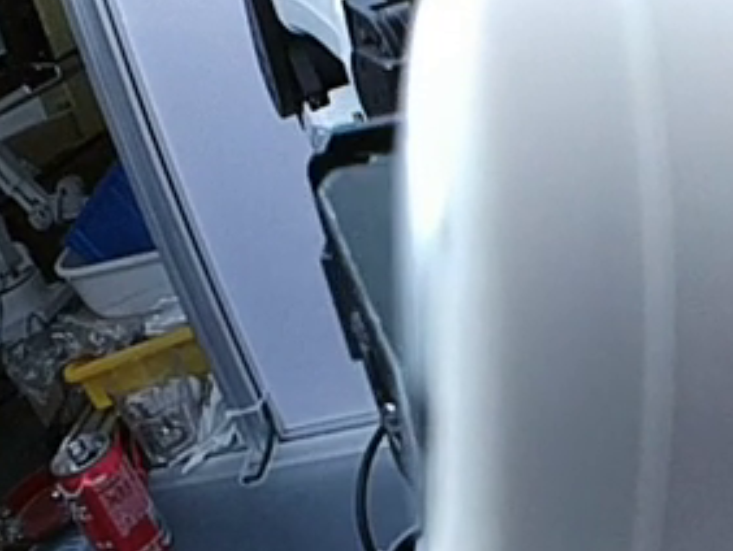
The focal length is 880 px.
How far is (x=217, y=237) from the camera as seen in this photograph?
752 mm

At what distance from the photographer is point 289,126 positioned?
0.70 m

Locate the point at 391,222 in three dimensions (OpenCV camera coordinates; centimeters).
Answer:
(0.4, -0.8, 14.2)

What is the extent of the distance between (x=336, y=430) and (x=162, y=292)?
0.28 m

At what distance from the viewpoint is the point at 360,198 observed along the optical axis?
0.15m

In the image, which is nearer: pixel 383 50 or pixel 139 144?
pixel 383 50

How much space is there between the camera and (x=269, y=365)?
79.4 centimetres

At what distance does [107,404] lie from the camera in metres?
0.98

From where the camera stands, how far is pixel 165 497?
800mm

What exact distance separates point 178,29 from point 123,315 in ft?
1.36

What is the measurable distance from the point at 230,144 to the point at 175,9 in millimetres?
119

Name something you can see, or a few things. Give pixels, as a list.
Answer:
- case [622,432]

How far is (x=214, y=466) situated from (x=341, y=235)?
718 millimetres

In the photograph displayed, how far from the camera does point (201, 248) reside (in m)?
0.76

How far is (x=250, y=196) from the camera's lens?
73.1 cm

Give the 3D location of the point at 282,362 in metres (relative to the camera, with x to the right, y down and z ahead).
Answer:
(-0.076, 0.077, 0.790)
